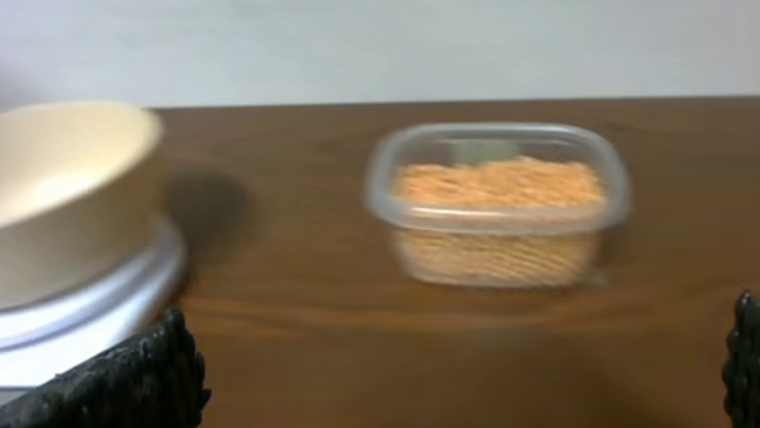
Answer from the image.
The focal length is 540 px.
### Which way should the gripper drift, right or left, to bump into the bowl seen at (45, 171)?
left

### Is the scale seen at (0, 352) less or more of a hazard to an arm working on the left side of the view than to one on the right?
more

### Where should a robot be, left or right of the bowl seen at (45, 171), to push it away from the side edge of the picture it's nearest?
left

